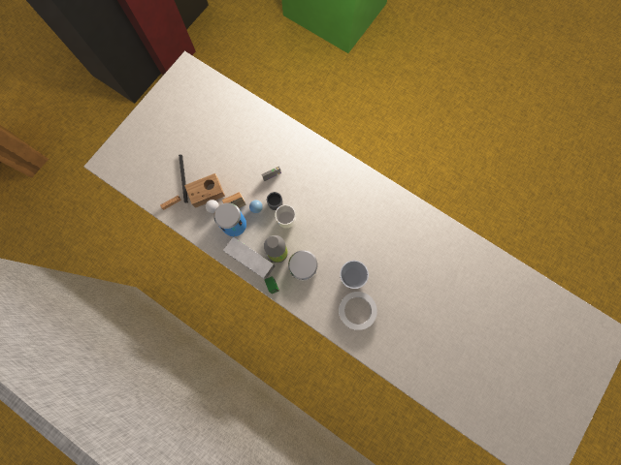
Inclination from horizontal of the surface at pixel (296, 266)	0 deg
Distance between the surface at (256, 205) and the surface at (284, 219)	9 cm
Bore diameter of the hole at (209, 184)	3 cm
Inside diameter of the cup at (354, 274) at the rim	7 cm
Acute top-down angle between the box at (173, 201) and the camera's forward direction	59 deg
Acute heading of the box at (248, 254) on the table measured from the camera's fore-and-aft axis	55 deg
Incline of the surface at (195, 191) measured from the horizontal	1 deg
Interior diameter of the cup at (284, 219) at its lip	5 cm
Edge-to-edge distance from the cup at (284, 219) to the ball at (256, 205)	5 cm
